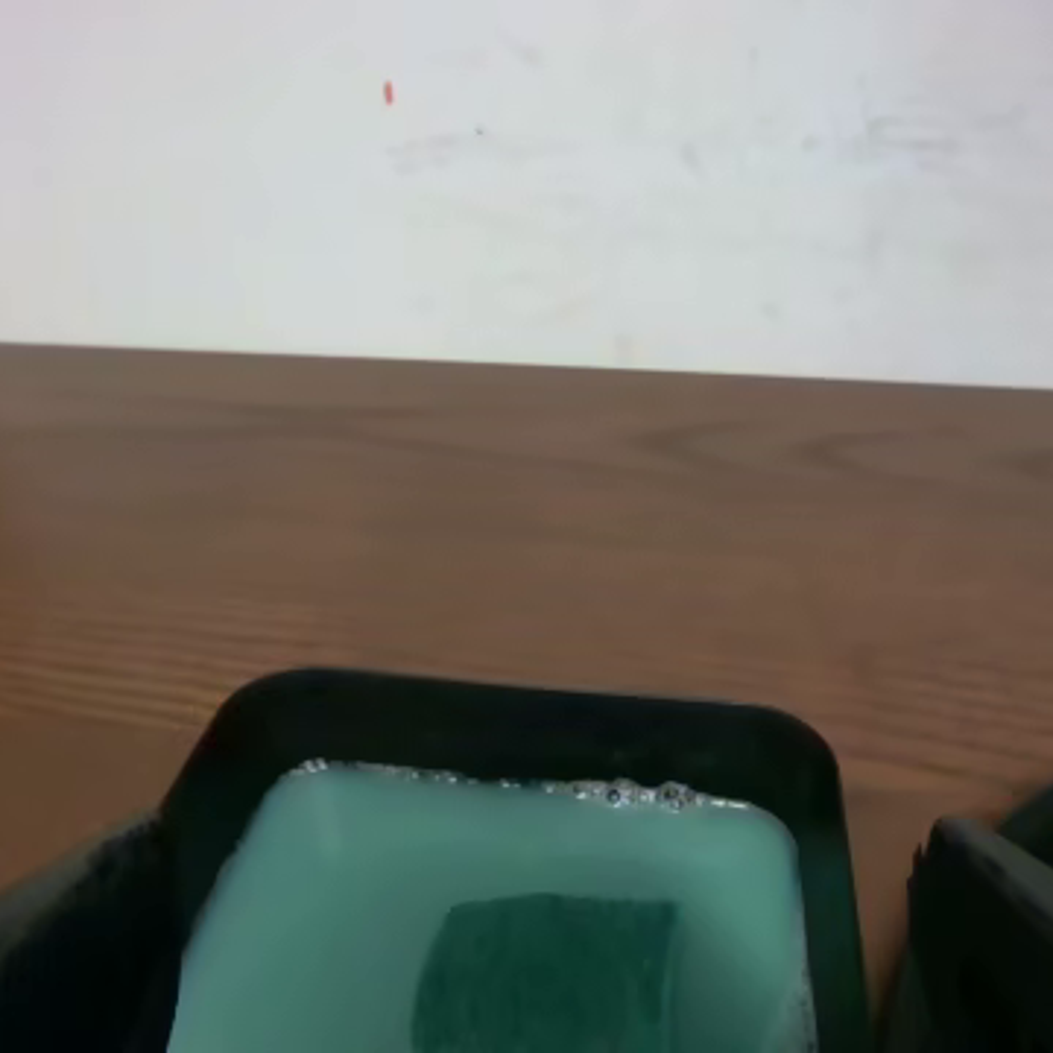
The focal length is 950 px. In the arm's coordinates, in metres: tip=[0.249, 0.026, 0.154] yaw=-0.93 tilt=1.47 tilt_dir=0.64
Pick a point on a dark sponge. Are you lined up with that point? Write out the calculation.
Dark sponge: pixel (548, 975)
Spot straight below the gripper: below the image
Gap right in the image ~ 0.000 m
Gap up in the image ~ 0.076 m
Image right, in the arm's axes = (cos(yaw), sin(yaw)) = (cos(-0.93), sin(-0.93)) = (0.598, -0.802)
Image up, in the arm's axes = (-sin(yaw), cos(yaw)) = (0.802, 0.598)
Move = gap right * image right + gap up * image up = 0.000 * (0.598, -0.802) + 0.076 * (0.802, 0.598) = (0.061, 0.045) m
Goal = tip + move = (0.249, 0.026) + (0.061, 0.045) = (0.310, 0.071) m
Distance to move = sqrt(0.061**2 + 0.045**2) = 0.076 m
Lined up (within 0.02 m)? 0.076 >= 0.02, so no
